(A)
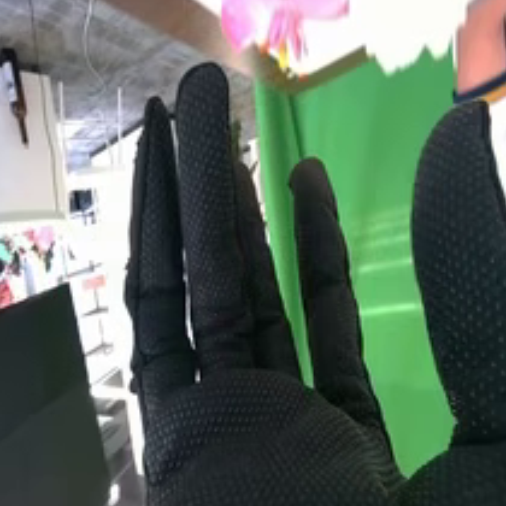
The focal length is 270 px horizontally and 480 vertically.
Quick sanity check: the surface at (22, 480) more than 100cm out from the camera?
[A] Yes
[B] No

[B]

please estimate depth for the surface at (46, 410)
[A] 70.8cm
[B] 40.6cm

[A]

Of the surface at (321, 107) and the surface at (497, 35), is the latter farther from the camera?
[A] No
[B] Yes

[A]

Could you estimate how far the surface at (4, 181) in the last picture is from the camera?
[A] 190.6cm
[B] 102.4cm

[A]

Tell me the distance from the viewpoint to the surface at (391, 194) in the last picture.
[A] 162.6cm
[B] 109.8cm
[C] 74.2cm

[B]

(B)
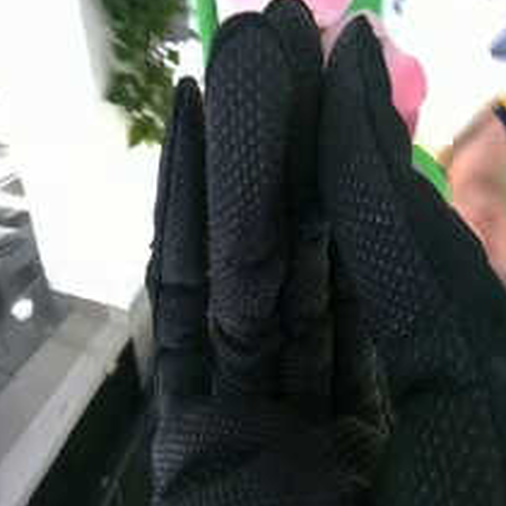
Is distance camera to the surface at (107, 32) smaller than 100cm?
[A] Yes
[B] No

[B]

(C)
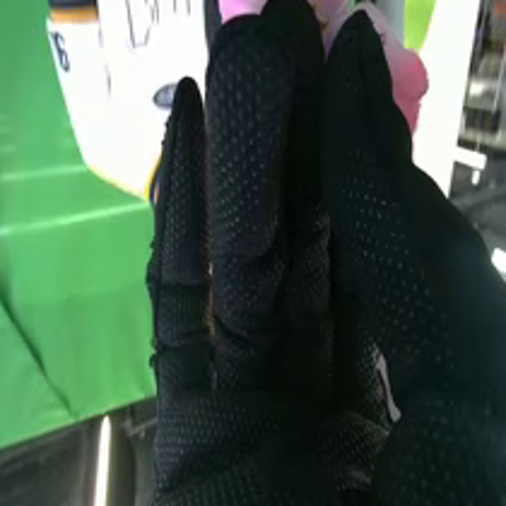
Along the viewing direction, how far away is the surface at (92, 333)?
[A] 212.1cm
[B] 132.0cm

[B]

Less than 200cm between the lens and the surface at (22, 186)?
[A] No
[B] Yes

[B]

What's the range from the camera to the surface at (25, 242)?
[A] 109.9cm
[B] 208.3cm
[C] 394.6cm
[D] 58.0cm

[A]

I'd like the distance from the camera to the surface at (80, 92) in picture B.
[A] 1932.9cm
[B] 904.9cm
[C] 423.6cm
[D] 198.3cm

[D]

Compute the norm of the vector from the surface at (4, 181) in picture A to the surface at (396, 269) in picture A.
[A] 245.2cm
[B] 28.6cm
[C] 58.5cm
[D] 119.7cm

[A]

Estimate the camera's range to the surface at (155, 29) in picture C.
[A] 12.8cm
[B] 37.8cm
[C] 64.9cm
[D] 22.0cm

[C]

